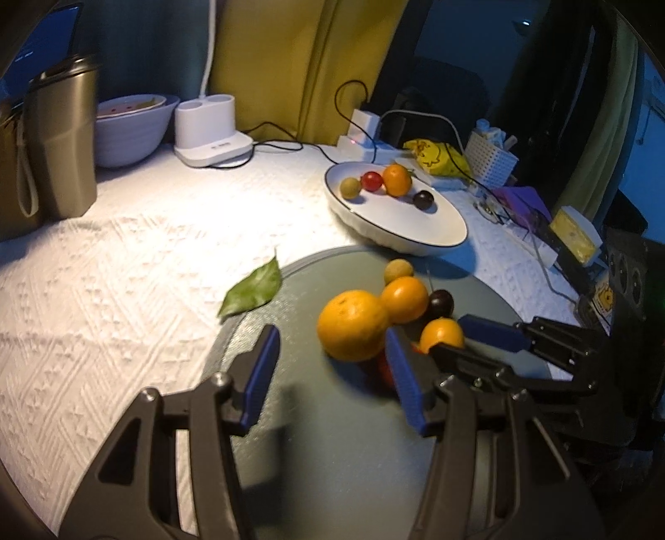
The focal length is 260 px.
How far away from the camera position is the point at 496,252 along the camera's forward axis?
315 millimetres

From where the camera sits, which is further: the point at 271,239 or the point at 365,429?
the point at 271,239

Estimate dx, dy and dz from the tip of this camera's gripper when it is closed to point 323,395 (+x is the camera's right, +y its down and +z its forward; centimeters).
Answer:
(-0.4, 3.9, 0.4)

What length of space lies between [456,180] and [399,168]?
0.199 meters

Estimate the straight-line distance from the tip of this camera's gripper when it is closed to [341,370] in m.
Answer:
0.034

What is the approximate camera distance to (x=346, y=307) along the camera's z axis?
0.135 metres

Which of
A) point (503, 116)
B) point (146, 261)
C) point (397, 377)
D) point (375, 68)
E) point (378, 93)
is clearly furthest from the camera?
point (503, 116)

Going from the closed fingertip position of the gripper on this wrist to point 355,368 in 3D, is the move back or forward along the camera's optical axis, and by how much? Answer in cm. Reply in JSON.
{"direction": "forward", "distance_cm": 2.1}

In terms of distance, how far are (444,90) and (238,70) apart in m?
0.499

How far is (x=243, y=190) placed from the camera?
0.262 metres

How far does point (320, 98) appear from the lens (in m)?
0.355

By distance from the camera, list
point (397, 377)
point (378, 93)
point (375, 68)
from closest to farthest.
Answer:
point (397, 377) < point (375, 68) < point (378, 93)

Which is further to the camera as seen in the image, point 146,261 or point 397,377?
point 146,261

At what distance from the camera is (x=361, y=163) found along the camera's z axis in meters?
0.322

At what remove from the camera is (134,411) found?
0.177 ft

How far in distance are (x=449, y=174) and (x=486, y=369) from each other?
15.82 inches

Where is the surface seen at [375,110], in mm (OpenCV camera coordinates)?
(91, -327, 450)

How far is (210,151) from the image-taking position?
11.06 inches

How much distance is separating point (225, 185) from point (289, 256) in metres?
0.130

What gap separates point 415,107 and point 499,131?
0.676ft

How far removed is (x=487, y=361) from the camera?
0.379ft

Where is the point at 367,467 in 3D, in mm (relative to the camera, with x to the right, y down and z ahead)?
(20, 110, 108)

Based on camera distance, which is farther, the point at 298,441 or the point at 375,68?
the point at 375,68

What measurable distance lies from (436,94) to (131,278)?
68.6cm

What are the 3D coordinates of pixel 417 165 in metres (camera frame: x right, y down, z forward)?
(0.157, -0.187, 0.417)

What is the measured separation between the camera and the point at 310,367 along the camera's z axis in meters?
0.145

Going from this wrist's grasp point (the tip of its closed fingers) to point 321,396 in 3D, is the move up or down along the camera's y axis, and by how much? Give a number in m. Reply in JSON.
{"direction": "down", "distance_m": 0.039}
